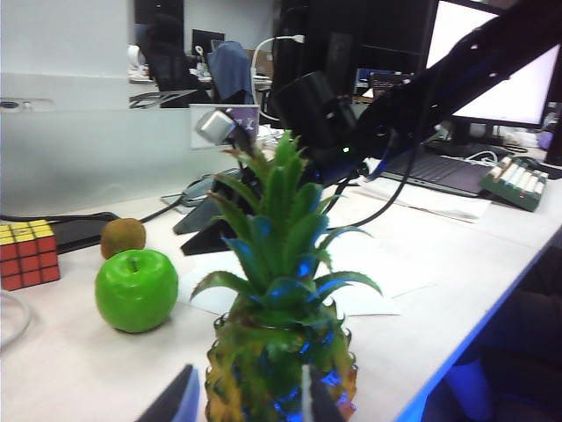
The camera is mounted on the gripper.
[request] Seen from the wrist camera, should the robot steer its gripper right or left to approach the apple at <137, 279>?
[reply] left
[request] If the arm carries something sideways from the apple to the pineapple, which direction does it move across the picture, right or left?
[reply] right
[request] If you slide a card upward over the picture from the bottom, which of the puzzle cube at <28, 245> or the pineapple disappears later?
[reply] the puzzle cube
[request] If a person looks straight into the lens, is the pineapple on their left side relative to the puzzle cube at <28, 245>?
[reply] yes
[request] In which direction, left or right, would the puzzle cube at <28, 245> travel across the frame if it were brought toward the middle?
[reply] right
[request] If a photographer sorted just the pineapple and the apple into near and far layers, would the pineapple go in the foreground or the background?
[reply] the foreground
